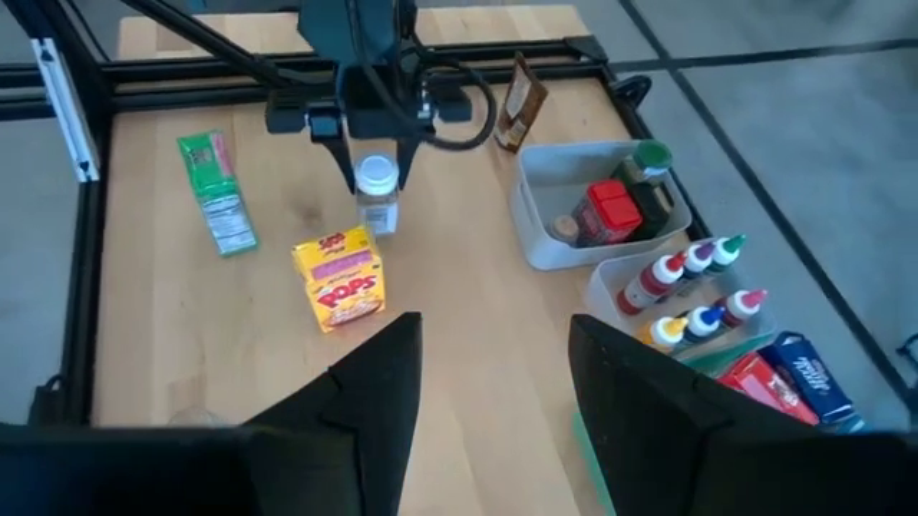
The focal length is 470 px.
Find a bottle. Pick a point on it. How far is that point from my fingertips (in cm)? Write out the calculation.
Where the fingertips would meet: pixel (502, 334), depth: about 10.9 cm
Bottle: pixel (377, 171), depth: about 45.7 cm
Forward = object depth - fingertip depth = 45.7 - 10.9 = 34.8 cm
Right of the fingertips: about -8.8 cm
Down from the fingertips: about -10.1 cm
Straight-line distance = sqrt(forward^2 + right^2 + down^2) = sqrt(34.8^2 + (-8.8)^2 + (-10.1)^2) = 37.3 cm
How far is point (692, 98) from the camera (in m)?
2.13
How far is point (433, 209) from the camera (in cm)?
60.0
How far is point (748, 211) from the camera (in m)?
1.84
